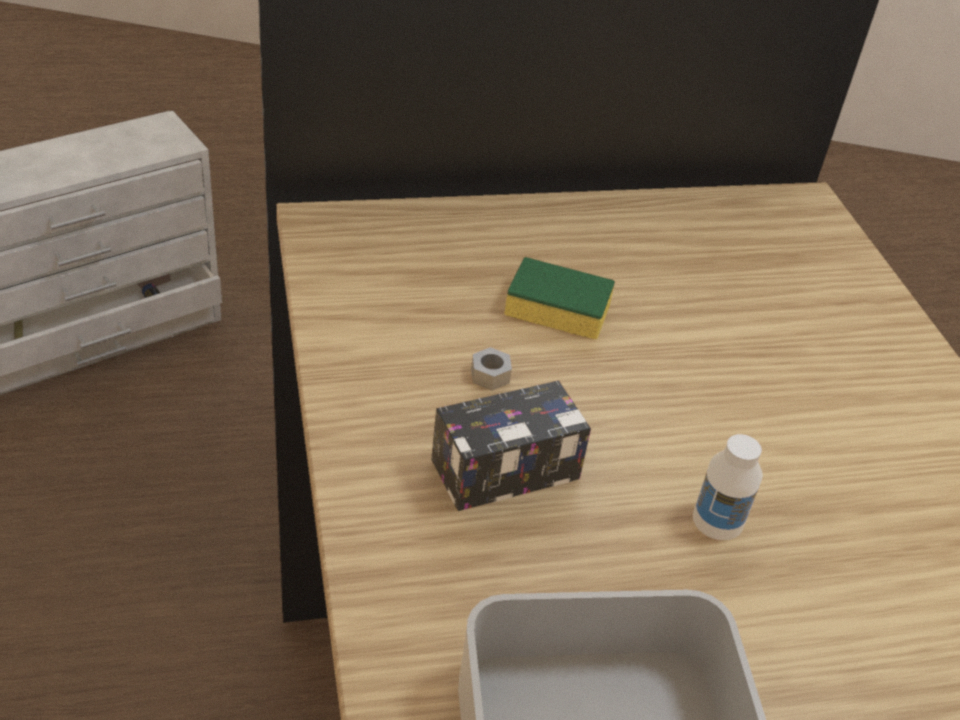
[request] What is the range offset of the sponge located at column 559, row 297 behind the bottle located at column 729, row 489? Roughly is fine.
[reply] My estimate is 231 millimetres.
[request] Is it more than 500 millimetres from the camera to the box located at column 509, row 444? (yes/no)
[reply] Yes.
[request] What's the distance from my viewpoint to the nut located at column 491, row 362? Roughly is fine.
[reply] Its depth is about 1180 millimetres.
[request] Which is nearer to the camera, would you say: point column 585, row 435 or point column 579, row 326?
[reply] Point column 585, row 435 is nearer.
[request] Tell me how far into the scene point column 0, row 677 sits, measured from the camera. Roughly is fine.
[reply] It's about 1876 millimetres away.
[request] Point column 165, row 36 nearer to the lens than point column 613, row 393? (yes/no)
[reply] No.
